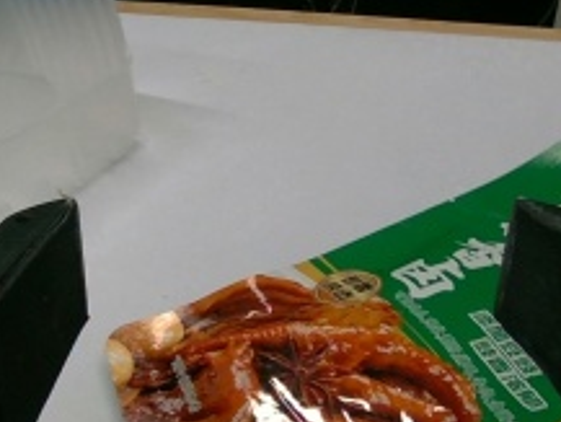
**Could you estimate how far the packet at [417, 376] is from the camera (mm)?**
175

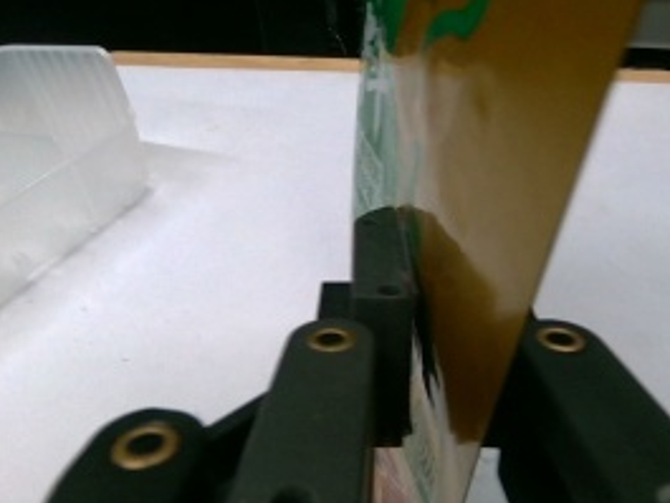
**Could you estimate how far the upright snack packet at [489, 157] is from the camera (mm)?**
60

